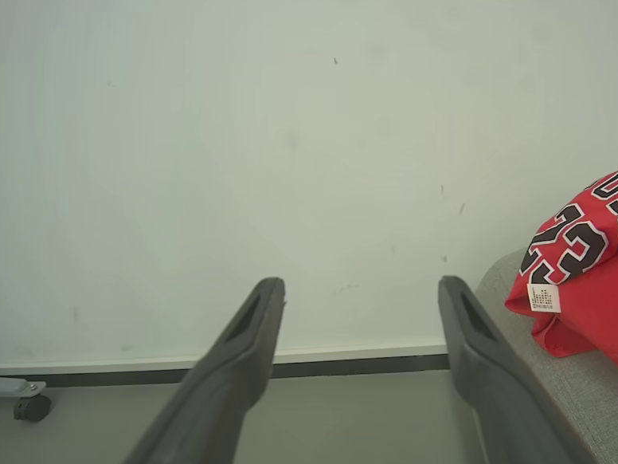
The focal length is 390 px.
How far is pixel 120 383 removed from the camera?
35.02 inches

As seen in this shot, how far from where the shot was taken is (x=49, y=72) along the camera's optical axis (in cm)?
68.5

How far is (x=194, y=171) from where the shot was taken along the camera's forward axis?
27.17 inches

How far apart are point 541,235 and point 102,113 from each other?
675mm

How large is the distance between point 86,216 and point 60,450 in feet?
1.46

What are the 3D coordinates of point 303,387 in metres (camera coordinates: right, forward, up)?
(-0.013, 0.772, -0.317)

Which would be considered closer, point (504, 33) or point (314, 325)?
point (504, 33)

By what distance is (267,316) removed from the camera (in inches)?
3.91

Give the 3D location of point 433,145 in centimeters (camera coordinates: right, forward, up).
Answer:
(19.3, 59.2, 13.5)

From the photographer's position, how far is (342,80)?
1.946 feet

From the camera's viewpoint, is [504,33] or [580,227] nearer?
[580,227]

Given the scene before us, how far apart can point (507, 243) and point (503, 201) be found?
7.5cm

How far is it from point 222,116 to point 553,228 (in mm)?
511

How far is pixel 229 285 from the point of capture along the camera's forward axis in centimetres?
75.4

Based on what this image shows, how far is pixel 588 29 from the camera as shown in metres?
0.49

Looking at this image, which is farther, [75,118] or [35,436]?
[35,436]

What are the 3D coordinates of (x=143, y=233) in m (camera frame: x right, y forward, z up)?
(-0.291, 0.751, -0.005)

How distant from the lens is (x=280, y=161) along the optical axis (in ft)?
2.15

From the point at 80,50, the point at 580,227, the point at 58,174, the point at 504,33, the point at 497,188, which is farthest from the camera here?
the point at 58,174

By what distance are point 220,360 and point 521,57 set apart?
0.61 m

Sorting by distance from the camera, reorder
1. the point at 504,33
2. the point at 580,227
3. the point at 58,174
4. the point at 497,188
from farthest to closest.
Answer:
1. the point at 58,174
2. the point at 497,188
3. the point at 504,33
4. the point at 580,227

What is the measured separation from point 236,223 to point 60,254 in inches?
14.19

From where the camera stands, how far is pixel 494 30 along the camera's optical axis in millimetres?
524
